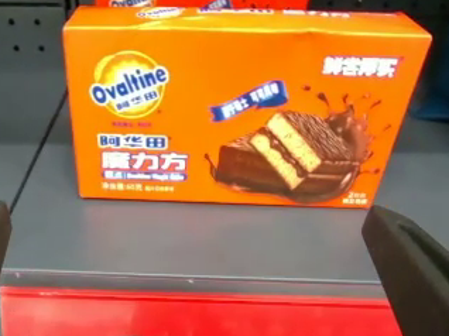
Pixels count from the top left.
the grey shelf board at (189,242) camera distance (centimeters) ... 26
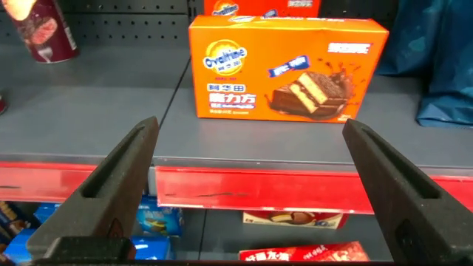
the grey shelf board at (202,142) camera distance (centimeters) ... 25
